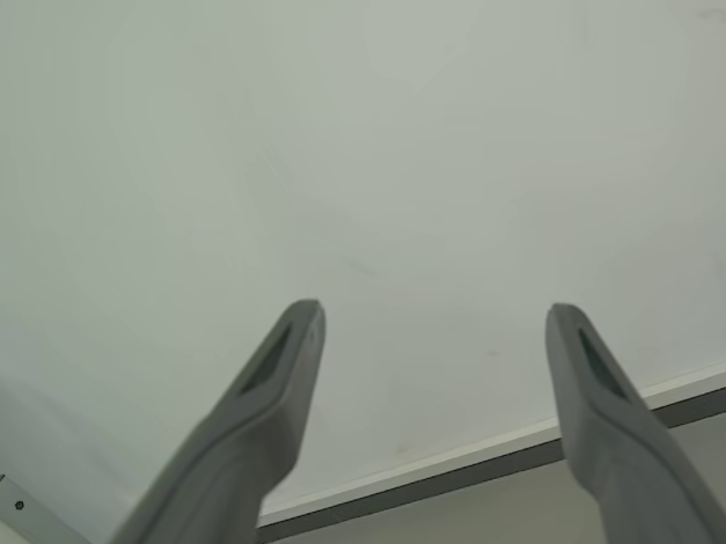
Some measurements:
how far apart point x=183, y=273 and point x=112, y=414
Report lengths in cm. 32.7 centimetres
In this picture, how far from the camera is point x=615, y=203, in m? 0.545 metres
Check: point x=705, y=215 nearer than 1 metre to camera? yes
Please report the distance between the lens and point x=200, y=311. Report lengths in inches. 29.9 inches
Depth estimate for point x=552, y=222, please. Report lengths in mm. 573 millimetres
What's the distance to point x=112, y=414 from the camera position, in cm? 91.8 centimetres
